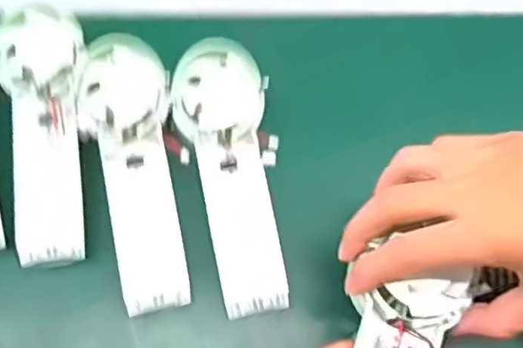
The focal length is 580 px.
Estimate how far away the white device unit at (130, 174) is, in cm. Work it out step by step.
Endpoints: (114, 33), (144, 313)
True span ≈ 18.9 cm
Apparent span = √((144 - 114)² + (313 - 33)²) = 282 px
Depth = focal length × true span / apparent span = 580 × 18.9 / 282 = 38.9 cm
